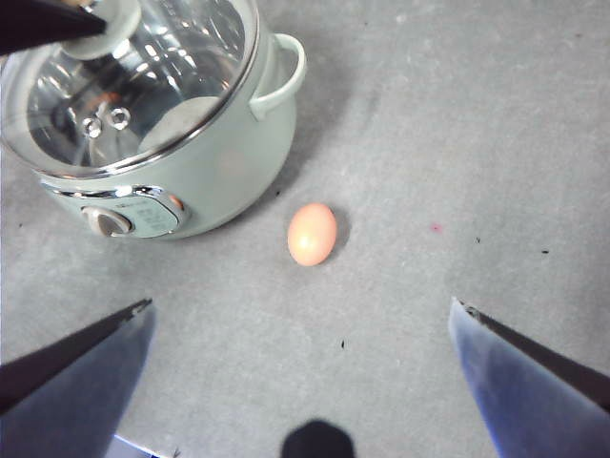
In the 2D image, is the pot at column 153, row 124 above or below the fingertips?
above
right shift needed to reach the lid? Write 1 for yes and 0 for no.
0
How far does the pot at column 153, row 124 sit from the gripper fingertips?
~40.5 centimetres
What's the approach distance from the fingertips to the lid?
~33.1 centimetres
